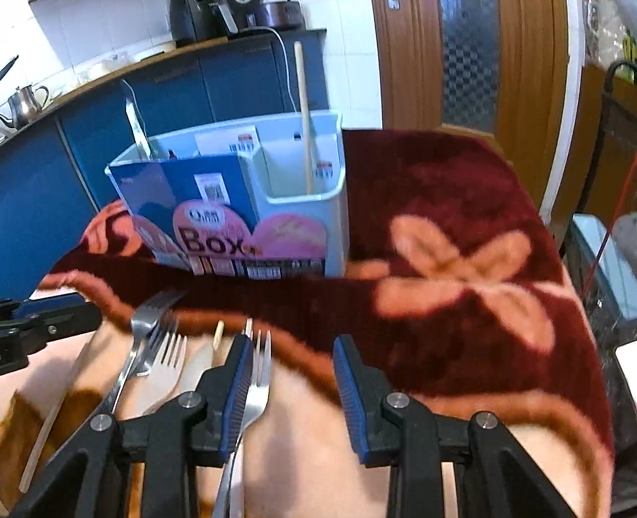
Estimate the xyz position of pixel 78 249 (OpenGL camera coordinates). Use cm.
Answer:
(-33.4, 1.5, -32.8)

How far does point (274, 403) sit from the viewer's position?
160 millimetres

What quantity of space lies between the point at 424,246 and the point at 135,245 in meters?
0.32

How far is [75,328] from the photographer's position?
137mm

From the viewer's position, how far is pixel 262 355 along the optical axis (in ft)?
0.60

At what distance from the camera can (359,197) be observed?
0.31 metres

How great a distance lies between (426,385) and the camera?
0.16 meters

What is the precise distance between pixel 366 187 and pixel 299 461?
0.27 m

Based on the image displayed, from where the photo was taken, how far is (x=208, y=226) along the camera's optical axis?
204mm

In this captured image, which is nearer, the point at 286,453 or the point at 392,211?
the point at 286,453

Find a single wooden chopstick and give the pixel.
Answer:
(303, 110)

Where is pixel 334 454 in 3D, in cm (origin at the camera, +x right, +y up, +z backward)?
(1.0, -10.2, -13.5)

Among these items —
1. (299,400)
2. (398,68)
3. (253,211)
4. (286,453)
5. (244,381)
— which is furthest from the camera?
(398,68)

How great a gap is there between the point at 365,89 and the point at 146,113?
106.5 centimetres

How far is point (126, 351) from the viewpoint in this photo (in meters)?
0.19

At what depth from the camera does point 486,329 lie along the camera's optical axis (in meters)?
0.18

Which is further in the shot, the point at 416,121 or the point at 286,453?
the point at 416,121

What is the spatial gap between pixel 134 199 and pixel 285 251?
129 millimetres

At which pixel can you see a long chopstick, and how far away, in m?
(53,412), 0.144 m

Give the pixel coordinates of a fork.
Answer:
[260, 367]
